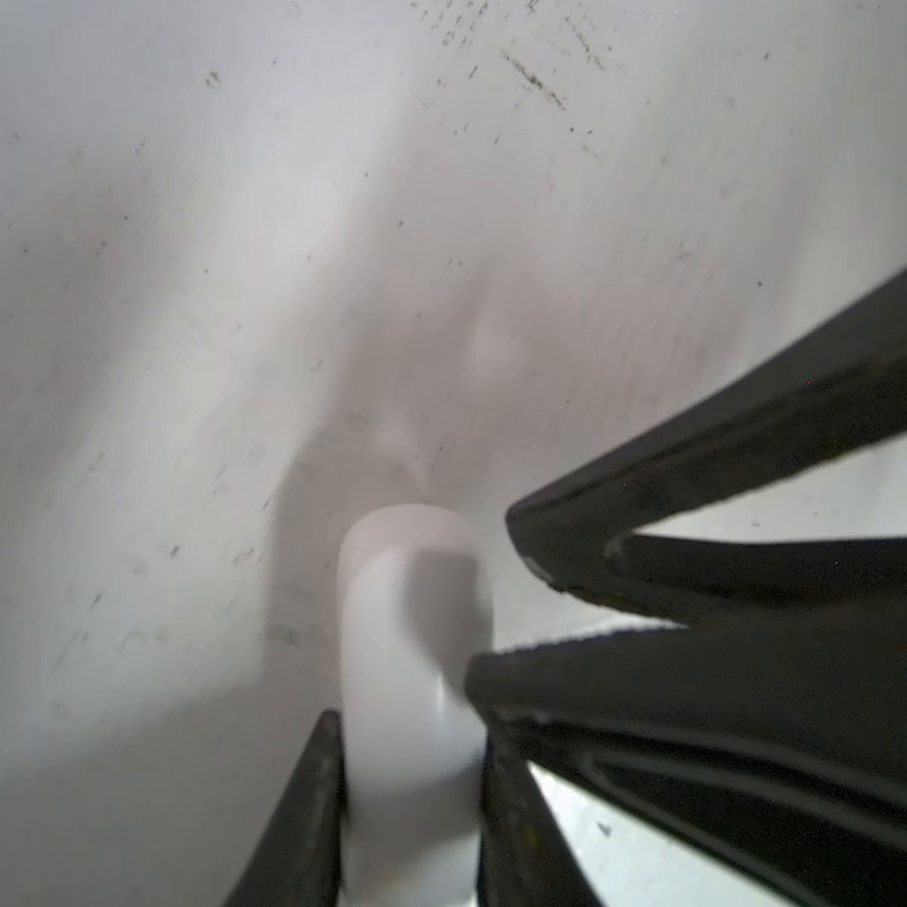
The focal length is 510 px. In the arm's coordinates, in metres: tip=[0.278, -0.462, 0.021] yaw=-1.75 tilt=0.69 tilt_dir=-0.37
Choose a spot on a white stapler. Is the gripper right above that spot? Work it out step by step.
White stapler: at (412, 613)
Going straight down, the gripper lands at: (403, 737)
Offset right in the image ≈ -0.002 m
Offset up in the image ≈ 0.023 m
Image right, in the arm's axes = (cos(yaw), sin(yaw)) = (cos(-1.75), sin(-1.75)) = (-0.178, -0.984)
Image up, in the arm's axes = (-sin(yaw), cos(yaw)) = (0.984, -0.178)
Move = offset right × image right + offset up × image up = -0.002 × (-0.178, -0.984) + 0.023 × (0.984, -0.178) = (0.023, -0.002) m
Target = tip + move = (0.278, -0.462) + (0.023, -0.002) = (0.301, -0.464) m
Length of the move = √(0.023² + (-0.002)²) = 0.023 m
Lined up (within 0.02 m)? 0.023 ≥ 0.02, so no
